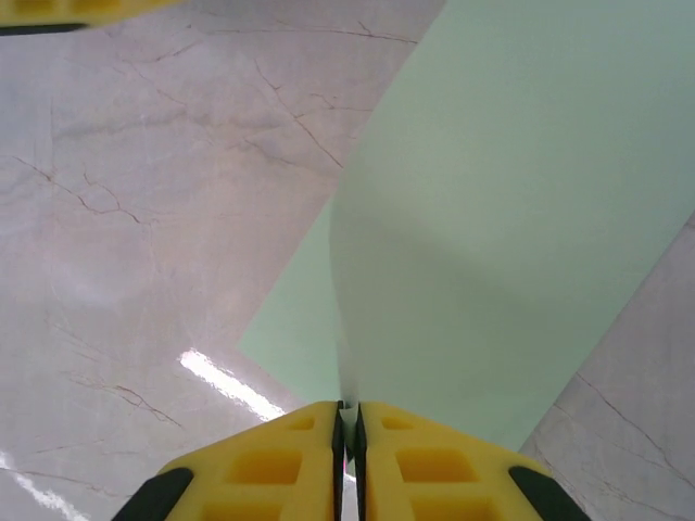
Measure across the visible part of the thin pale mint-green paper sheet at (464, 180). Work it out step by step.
Physical span ~ 9.9 cm
Opposite edges: (369, 123), (637, 284)
Span in pixels = sqrt((637 - 369)**2 + (284 - 123)**2) = 313 px
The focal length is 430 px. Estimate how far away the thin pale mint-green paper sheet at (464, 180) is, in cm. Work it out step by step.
Distance = focal length * physical span / span in pixels = 430 * 9.9 / 313 = 13.6 cm
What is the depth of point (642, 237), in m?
0.126
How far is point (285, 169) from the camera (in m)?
0.157
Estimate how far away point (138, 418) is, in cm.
16.4
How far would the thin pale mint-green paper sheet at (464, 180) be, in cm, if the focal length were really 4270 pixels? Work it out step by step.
Distance = focal length * physical span / span in pixels = 4270 * 9.9 / 313 = 135.1 cm
